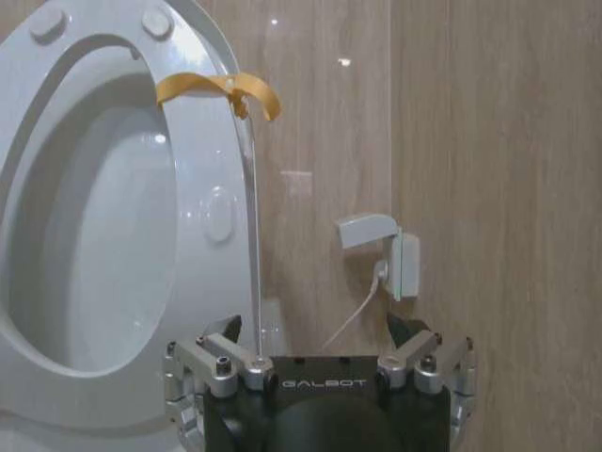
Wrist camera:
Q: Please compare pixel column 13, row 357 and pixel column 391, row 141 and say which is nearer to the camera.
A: Pixel column 13, row 357
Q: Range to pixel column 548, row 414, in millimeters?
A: 304 mm
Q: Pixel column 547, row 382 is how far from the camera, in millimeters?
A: 305 mm
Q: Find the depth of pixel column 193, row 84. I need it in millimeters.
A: 350 mm
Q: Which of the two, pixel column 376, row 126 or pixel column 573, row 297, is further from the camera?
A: Pixel column 376, row 126
